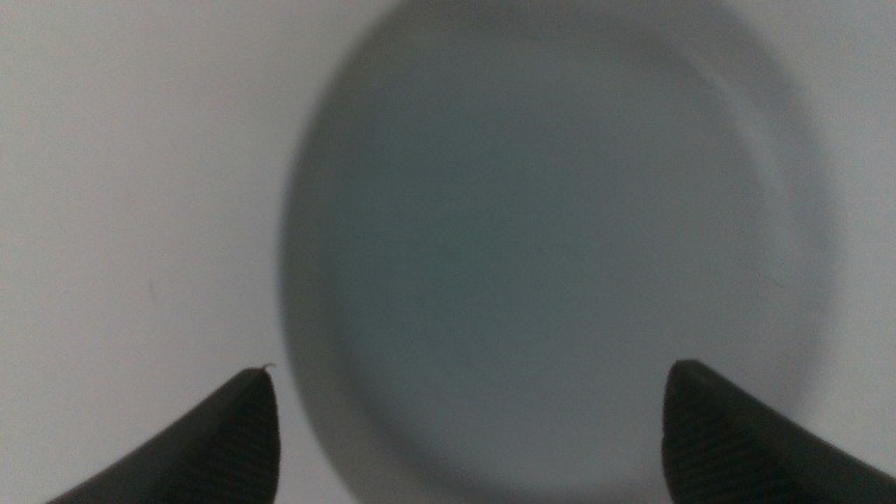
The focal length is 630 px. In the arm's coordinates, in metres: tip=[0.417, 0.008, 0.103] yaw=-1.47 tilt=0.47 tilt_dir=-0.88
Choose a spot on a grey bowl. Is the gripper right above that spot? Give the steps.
Grey bowl: pixel (560, 224)
Where the gripper would land: (361, 332)
Gap right in the image ≈ 0.069 m
Gap up in the image ≈ 0.029 m
Image right, in the arm's axes = (cos(yaw), sin(yaw)) = (cos(-1.47), sin(-1.47)) = (0.101, -0.995)
Image up, in the arm's axes = (-sin(yaw), cos(yaw)) = (0.995, 0.101)
Move = gap right · image right + gap up · image up = 0.069 · (0.101, -0.995) + 0.029 · (0.995, 0.101) = (0.036, -0.066) m
Goal = tip + move = (0.417, 0.008) + (0.036, -0.066) = (0.453, -0.058) m
Distance to move = √(0.036² + (-0.066)²) = 0.075 m
Lined up (within 0.02 m)? 0.075 ≥ 0.02, so no
